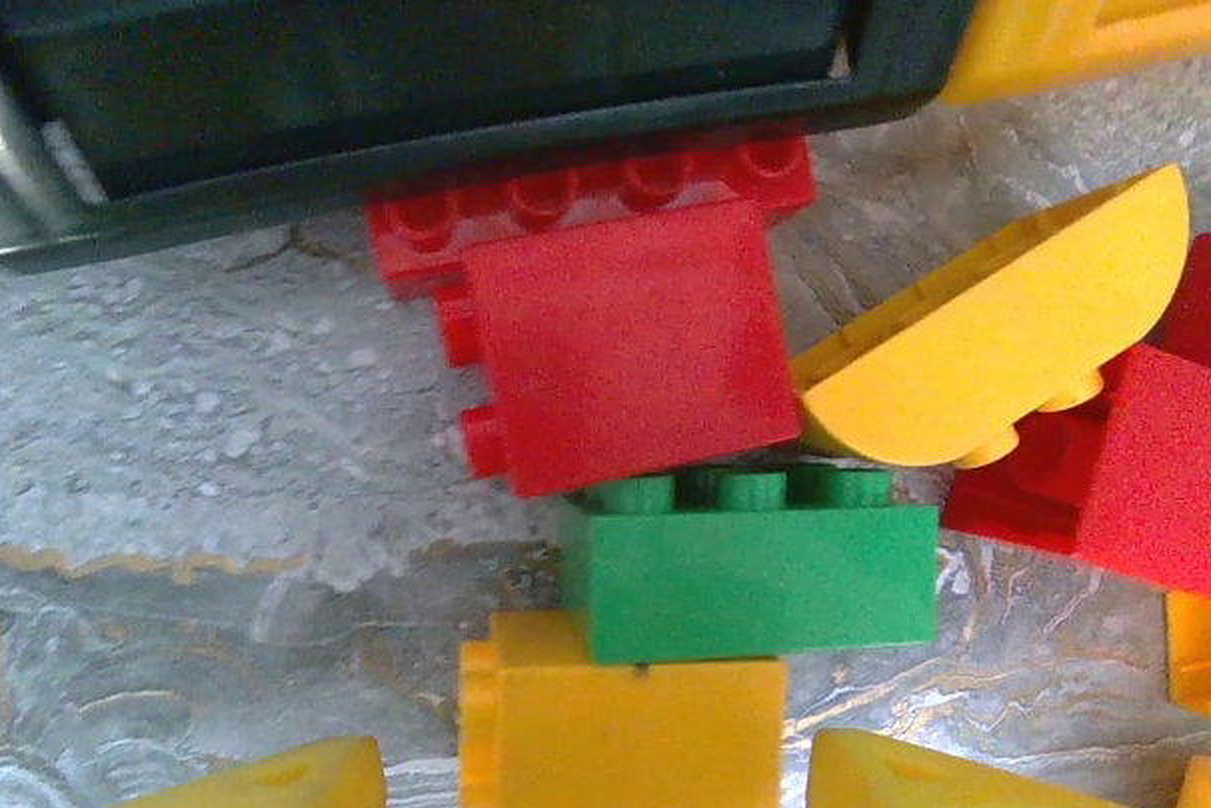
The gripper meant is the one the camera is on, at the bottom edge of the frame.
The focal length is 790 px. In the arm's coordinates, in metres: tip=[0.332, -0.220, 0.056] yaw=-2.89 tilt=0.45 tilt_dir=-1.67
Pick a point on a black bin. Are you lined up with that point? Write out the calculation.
Black bin: pixel (454, 83)
Spot straight below the gripper: (582, 752)
Offset right in the picture ≈ -0.016 m
Offset up in the picture ≈ 0.082 m
Picture right, in the arm's axes = (cos(yaw), sin(yaw)) = (cos(-2.89), sin(-2.89)) = (-0.969, -0.249)
Picture up, in the arm's axes = (-sin(yaw), cos(yaw)) = (0.249, -0.969)
Move = offset right × picture right + offset up × picture up = -0.016 × (-0.969, -0.249) + 0.082 × (0.249, -0.969) = (0.036, -0.075) m
New position = tip + move = (0.332, -0.220) + (0.036, -0.075) = (0.368, -0.295) m
Length of the move = √(0.036² + (-0.075)²) = 0.083 m
Lined up (within 0.02 m)? 0.083 ≥ 0.02, so no
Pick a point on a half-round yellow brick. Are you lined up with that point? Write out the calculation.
Half-round yellow brick: pixel (1012, 341)
Spot straight below the gripper: (582, 752)
Offset right in the picture ≈ 0.059 m
Offset up in the picture ≈ 0.054 m
Picture right, in the arm's axes = (cos(yaw), sin(yaw)) = (cos(-2.89), sin(-2.89)) = (-0.969, -0.249)
Picture up, in the arm's axes = (-sin(yaw), cos(yaw)) = (0.249, -0.969)
Move = offset right × picture right + offset up × picture up = 0.059 × (-0.969, -0.249) + 0.054 × (0.249, -0.969) = (-0.044, -0.067) m
New position = tip + move = (0.332, -0.220) + (-0.044, -0.067) = (0.288, -0.287) m
Length of the move = √((-0.044)² + (-0.067)²) = 0.080 m
Lined up (within 0.02 m)? 0.080 ≥ 0.02, so no
